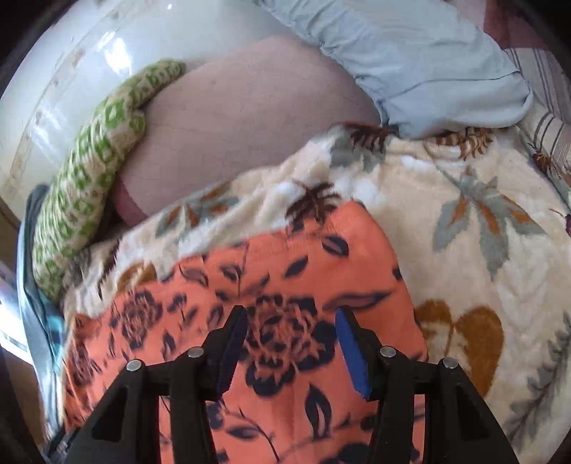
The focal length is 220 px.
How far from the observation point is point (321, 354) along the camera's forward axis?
0.402 ft

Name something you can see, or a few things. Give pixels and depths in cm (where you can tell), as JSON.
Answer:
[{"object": "pale blue pillow", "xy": [410, 54]}, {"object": "orange cloth", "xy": [286, 271], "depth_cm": 16.7}, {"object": "mauve sheet", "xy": [250, 118], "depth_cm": 27.1}, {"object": "blanket", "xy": [464, 214], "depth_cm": 15.7}]

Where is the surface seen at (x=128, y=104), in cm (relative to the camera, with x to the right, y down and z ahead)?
(-24.2, -22.0, 20.6)

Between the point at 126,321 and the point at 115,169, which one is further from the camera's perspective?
the point at 115,169

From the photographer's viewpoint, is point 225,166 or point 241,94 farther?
point 225,166

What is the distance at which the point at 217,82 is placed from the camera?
0.25 metres

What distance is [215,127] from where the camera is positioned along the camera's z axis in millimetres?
274

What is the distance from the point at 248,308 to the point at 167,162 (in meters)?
0.28

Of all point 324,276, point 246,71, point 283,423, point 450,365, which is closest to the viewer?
point 450,365

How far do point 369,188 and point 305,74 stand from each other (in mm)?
194

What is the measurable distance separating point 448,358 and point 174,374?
10.5cm

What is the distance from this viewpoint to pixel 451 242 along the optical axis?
0.15m

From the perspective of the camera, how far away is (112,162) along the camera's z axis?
0.25 metres

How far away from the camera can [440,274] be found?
0.479ft

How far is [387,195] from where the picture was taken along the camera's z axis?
0.20 m

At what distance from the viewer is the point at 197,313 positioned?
16.4 cm

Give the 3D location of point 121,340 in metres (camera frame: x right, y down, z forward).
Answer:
(-0.189, 0.101, 0.179)

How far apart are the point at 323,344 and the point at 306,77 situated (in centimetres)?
32.1
